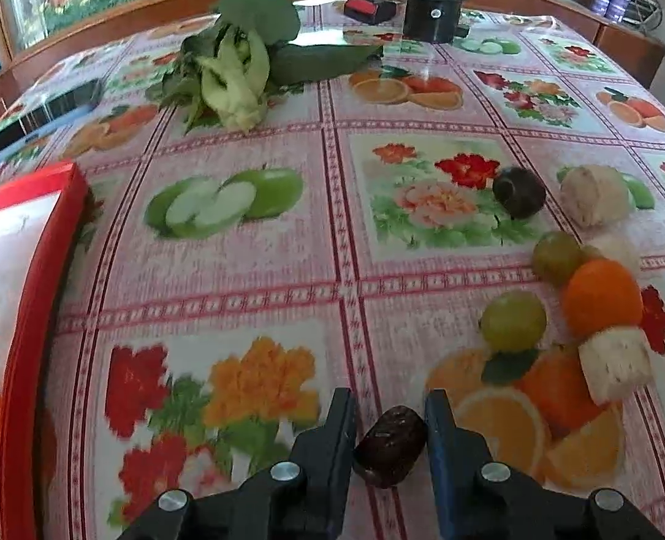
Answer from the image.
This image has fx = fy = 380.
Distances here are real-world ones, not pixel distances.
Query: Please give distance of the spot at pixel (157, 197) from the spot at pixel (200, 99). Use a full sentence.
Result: The Euclidean distance from the spot at pixel (157, 197) to the spot at pixel (200, 99) measures 7.8 centimeters.
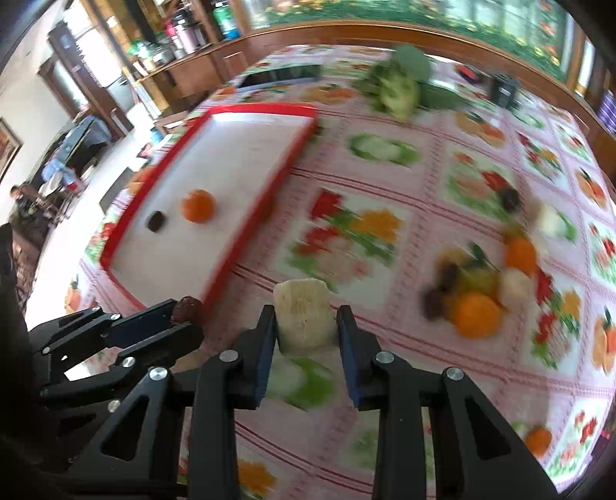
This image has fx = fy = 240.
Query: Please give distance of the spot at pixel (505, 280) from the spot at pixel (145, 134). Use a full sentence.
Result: The Euclidean distance from the spot at pixel (505, 280) to the spot at pixel (145, 134) measures 328.4 centimeters.
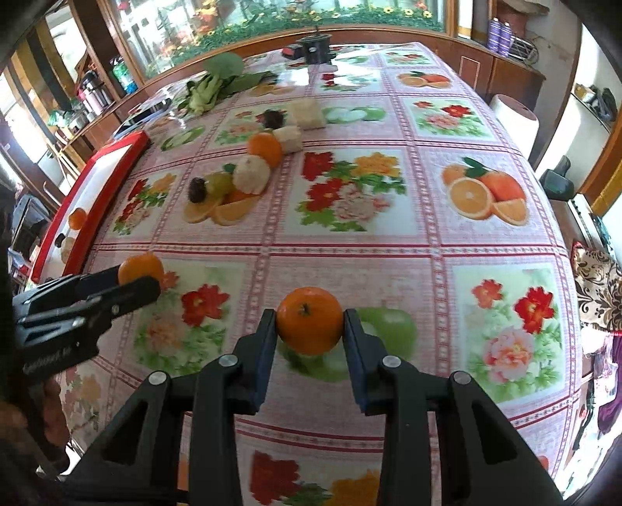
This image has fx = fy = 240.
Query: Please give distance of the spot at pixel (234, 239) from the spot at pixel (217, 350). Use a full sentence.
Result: The Euclidean distance from the spot at pixel (234, 239) to the spot at pixel (217, 350) measures 8.6 centimeters.
